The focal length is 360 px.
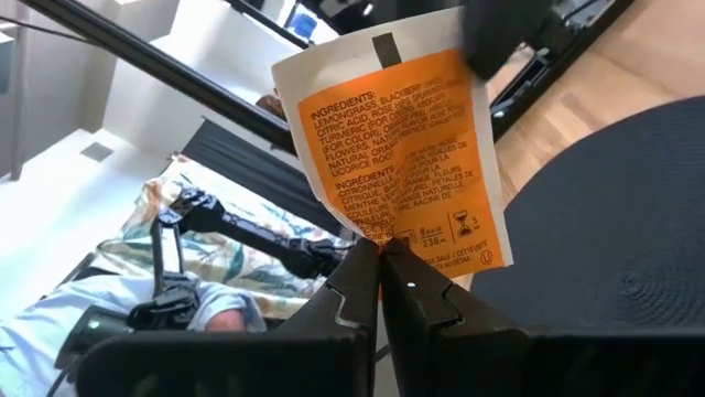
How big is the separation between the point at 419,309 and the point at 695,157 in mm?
380

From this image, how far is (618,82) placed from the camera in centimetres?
42.5

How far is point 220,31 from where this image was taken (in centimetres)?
393.1

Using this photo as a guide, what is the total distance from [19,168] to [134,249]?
7.007 ft

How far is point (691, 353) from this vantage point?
0.113 ft

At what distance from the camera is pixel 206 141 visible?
3.439 m

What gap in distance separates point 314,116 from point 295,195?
340.0cm

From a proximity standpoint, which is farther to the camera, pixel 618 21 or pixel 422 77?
pixel 618 21

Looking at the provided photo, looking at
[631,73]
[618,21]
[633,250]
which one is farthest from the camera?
[618,21]

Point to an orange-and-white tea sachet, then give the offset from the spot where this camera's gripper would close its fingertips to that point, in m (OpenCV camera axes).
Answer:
(391, 143), offset (0.002, -0.034, -0.002)

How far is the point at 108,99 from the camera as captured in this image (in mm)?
3821

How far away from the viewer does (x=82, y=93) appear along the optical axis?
3.749 metres

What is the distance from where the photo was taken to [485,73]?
10.2cm

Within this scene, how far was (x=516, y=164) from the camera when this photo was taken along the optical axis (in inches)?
20.54

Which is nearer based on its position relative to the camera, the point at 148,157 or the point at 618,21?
the point at 618,21

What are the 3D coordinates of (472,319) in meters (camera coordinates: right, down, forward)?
(0.021, 0.021, 0.061)

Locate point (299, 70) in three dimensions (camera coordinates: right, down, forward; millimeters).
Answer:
(-15, -37, 104)

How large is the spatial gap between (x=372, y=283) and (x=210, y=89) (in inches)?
23.49
